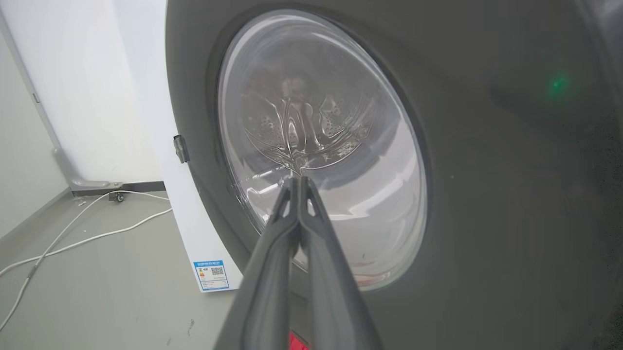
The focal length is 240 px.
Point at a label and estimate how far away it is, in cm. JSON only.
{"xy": [210, 269], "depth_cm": 58.4}
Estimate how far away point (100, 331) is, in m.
0.562
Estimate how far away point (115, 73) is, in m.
0.856
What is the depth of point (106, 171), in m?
1.037
